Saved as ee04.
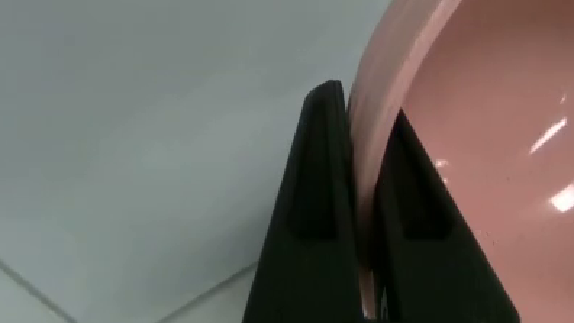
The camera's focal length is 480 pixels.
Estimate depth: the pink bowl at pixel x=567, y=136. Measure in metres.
0.17 m.
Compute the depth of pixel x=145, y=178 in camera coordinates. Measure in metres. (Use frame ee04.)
0.29 m.
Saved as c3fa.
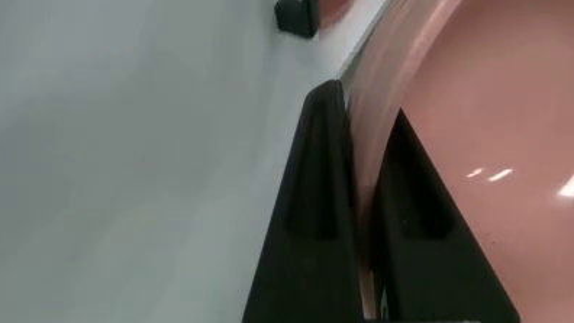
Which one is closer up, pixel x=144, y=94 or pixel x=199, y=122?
Pixel x=144, y=94.
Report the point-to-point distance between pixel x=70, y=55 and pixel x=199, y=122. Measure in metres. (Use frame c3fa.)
0.08 m.
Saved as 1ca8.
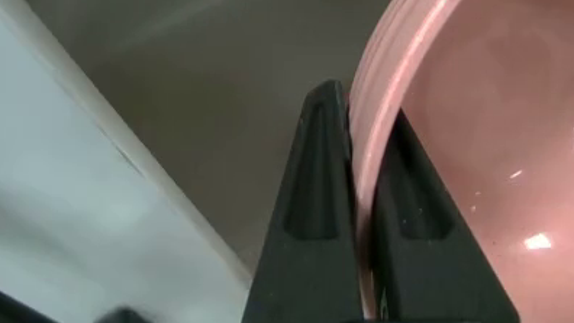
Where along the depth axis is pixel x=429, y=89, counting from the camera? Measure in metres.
0.14 m.
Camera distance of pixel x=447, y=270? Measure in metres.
0.07 m.
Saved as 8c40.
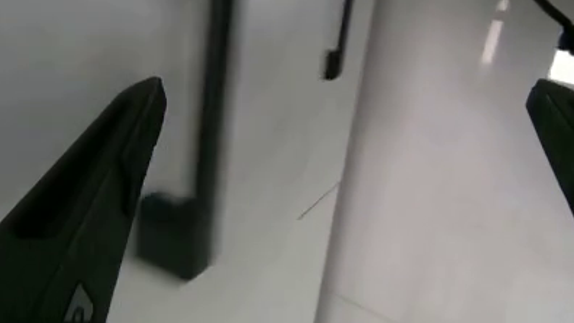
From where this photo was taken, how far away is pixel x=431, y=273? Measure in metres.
0.59 m.
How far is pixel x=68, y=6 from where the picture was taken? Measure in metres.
0.16 m.
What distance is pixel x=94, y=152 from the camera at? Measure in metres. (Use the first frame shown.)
0.24 m.
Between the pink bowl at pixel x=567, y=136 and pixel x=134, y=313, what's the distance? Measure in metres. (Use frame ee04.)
0.43 m.
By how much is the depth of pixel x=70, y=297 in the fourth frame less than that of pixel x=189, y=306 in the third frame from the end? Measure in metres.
0.21 m.
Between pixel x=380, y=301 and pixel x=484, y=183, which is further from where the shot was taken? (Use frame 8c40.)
Pixel x=380, y=301.
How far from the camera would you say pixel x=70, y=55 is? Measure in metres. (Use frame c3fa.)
0.14 m.
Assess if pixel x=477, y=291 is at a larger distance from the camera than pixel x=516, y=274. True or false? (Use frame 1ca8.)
False.
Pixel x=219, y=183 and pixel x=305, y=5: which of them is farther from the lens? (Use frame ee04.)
Pixel x=219, y=183.
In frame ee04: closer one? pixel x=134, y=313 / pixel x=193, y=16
Pixel x=193, y=16.
